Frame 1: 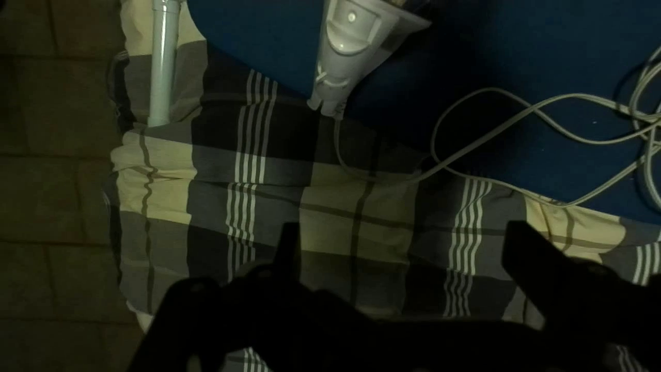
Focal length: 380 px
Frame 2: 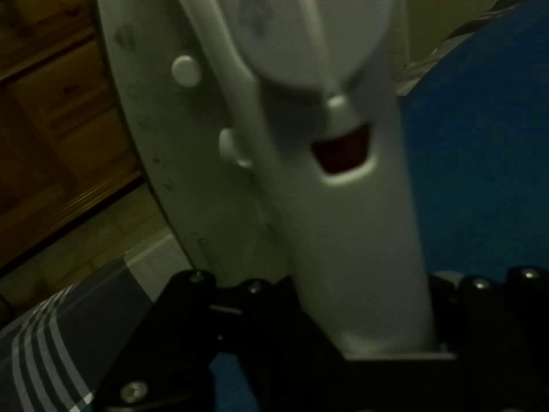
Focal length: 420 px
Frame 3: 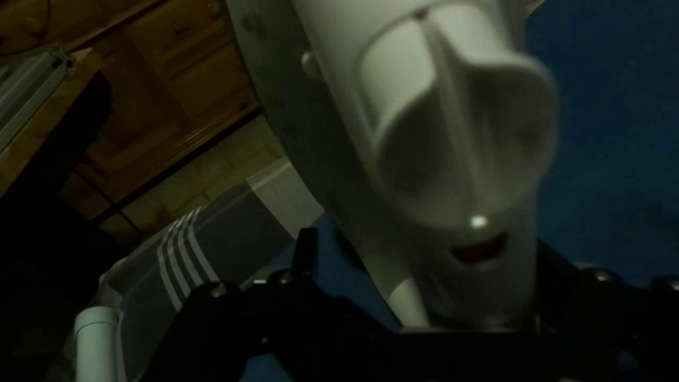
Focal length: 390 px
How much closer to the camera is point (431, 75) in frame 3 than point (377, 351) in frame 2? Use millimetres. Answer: 30 mm
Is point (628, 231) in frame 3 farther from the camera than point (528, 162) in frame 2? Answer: No
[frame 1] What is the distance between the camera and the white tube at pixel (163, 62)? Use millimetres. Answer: About 480 mm
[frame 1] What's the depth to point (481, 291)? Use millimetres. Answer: About 506 mm
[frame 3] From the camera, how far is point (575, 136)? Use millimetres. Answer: About 230 mm
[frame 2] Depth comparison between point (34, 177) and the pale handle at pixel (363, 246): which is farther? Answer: Point (34, 177)
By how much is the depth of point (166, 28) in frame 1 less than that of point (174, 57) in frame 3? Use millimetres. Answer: 903 mm
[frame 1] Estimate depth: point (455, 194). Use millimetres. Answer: About 477 mm
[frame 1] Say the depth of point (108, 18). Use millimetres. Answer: About 1080 mm
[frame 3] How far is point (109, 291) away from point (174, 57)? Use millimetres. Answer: About 1229 mm
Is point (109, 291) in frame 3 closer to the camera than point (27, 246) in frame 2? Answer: Yes
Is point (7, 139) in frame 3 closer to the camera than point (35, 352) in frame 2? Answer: No
